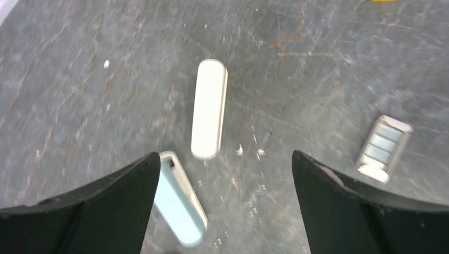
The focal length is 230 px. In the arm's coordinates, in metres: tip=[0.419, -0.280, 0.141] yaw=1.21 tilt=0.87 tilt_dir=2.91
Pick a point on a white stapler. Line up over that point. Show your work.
White stapler: at (209, 108)
Spot straight below the gripper: (241, 141)
Error right in the picture ≈ -0.030 m
Error up in the picture ≈ 0.037 m
Picture right, in the arm's axes = (cos(yaw), sin(yaw)) = (cos(1.21), sin(1.21)) = (0.353, 0.936)
Picture up, in the arm's axes = (-sin(yaw), cos(yaw)) = (-0.936, 0.353)
Move = error right · picture right + error up · picture up = -0.030 · (0.353, 0.936) + 0.037 · (-0.936, 0.353) = (-0.045, -0.015) m
Target = tip + move = (0.419, -0.280) + (-0.045, -0.015) = (0.374, -0.295) m
Distance to move = √((-0.045)² + (-0.015)²) = 0.047 m
Already lined up (within 0.02 m)? 0.047 ≥ 0.02, so no
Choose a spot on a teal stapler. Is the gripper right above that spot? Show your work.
Teal stapler: at (180, 203)
Spot straight below the gripper: (241, 141)
Error right in the picture ≈ -0.062 m
Error up in the picture ≈ -0.063 m
Picture right, in the arm's axes = (cos(yaw), sin(yaw)) = (cos(1.21), sin(1.21)) = (0.353, 0.936)
Picture up, in the arm's axes = (-sin(yaw), cos(yaw)) = (-0.936, 0.353)
Move = error right · picture right + error up · picture up = -0.062 · (0.353, 0.936) + (-0.063) · (-0.936, 0.353) = (0.037, -0.080) m
Target = tip + move = (0.419, -0.280) + (0.037, -0.080) = (0.456, -0.360) m
Distance to move = √(0.037² + (-0.080)²) = 0.088 m
Lined up (within 0.02 m)? 0.088 ≥ 0.02, so no
